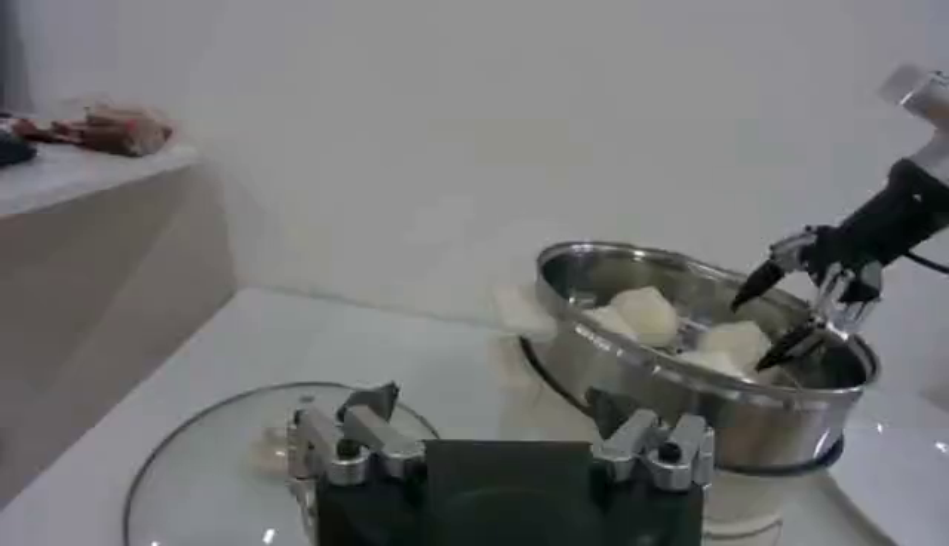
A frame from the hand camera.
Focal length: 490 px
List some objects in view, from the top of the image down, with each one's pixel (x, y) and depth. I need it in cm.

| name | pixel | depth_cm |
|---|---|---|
| black object | [912, 206] | 37.2 |
| white steamed bun | [607, 316] | 44.8 |
| white steamed bun | [654, 322] | 49.7 |
| white steamed bun | [745, 344] | 45.4 |
| white steamed bun | [719, 362] | 39.2 |
| silver steamer pot | [795, 416] | 31.7 |
| white plate | [893, 466] | 59.9 |

